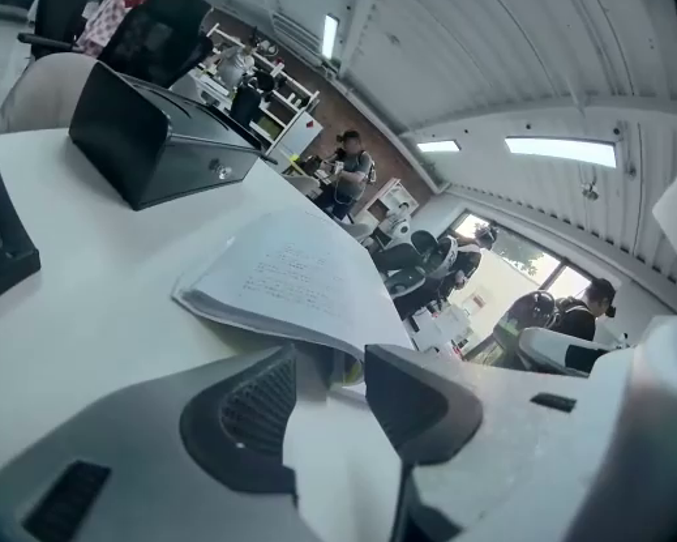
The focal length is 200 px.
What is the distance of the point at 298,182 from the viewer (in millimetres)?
1330

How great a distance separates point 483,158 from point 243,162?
147.61 inches

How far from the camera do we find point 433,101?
2.18 meters

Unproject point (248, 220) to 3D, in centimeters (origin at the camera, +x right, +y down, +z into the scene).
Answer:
(-12.3, -6.8, 24.6)

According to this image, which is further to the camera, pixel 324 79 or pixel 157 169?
pixel 324 79

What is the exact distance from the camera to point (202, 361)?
0.10 metres

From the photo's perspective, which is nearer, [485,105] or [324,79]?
[485,105]

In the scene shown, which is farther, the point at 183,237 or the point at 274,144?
the point at 274,144

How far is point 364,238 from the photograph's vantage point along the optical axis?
140.0cm

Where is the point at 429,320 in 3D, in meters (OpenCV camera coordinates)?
(1.303, 0.724, 2.678)

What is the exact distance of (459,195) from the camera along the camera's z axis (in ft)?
12.81

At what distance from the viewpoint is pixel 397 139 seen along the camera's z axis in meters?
3.70

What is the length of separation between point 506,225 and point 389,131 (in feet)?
10.02

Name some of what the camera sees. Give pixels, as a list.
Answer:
- book (288, 281)

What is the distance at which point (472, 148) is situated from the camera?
8.173 feet

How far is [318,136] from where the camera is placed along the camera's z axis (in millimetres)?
3584

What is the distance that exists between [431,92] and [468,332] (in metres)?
3.65

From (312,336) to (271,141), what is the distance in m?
4.30
